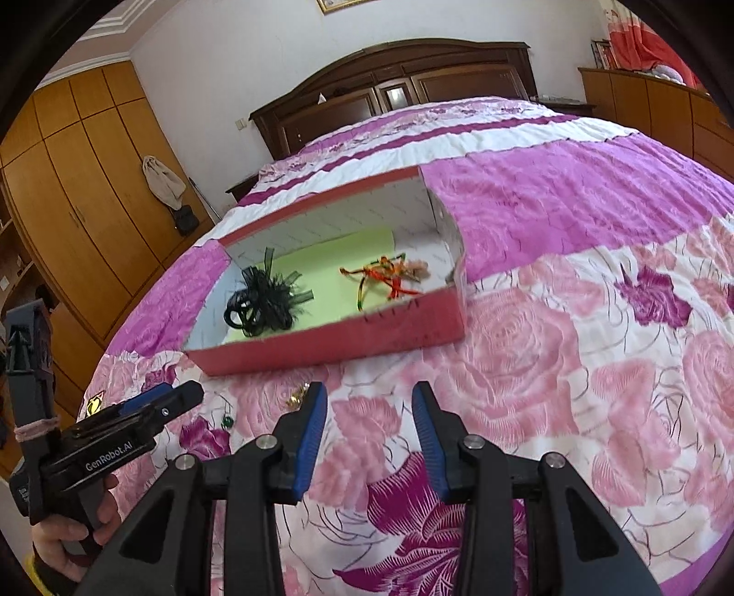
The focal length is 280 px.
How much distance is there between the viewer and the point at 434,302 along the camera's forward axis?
17.3 centimetres

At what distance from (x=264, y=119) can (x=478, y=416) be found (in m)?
2.256

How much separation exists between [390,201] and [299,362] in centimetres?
18.7

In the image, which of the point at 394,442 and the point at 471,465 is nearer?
the point at 471,465

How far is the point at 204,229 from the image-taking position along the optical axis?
2.132 meters

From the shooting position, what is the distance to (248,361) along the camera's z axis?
23.2 centimetres

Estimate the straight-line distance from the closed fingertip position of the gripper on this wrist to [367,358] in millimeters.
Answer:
86

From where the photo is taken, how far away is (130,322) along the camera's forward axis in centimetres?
48.0

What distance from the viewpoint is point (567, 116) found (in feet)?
2.174

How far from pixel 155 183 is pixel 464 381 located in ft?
8.142

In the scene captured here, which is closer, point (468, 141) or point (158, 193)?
point (468, 141)

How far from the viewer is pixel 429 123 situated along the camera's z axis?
937mm

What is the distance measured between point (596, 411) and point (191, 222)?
2.582 metres

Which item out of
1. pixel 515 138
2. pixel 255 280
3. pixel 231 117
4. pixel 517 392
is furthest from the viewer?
pixel 231 117

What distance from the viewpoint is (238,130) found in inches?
65.84

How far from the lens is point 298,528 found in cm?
13.1

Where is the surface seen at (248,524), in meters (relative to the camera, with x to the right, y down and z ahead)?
(-0.026, 0.045, 0.046)

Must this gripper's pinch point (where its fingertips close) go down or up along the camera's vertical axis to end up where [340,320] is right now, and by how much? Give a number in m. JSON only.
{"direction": "up", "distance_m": 0.035}

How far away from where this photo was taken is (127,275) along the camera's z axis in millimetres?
1407

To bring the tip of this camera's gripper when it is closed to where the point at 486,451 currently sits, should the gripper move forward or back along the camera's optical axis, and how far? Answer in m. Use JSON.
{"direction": "back", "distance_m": 0.059}

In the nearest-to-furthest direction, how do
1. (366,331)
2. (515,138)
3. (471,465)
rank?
(471,465), (366,331), (515,138)

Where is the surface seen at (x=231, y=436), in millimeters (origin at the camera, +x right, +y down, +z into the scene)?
(-115, 99, 203)

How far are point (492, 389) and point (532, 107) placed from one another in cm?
148.1

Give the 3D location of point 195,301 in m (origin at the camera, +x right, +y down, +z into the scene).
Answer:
(-0.286, -0.029, 0.404)

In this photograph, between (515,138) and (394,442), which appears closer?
(394,442)

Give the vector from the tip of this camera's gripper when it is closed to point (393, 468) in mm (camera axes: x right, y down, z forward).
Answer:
(13, 48, 14)

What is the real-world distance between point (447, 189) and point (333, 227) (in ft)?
0.610
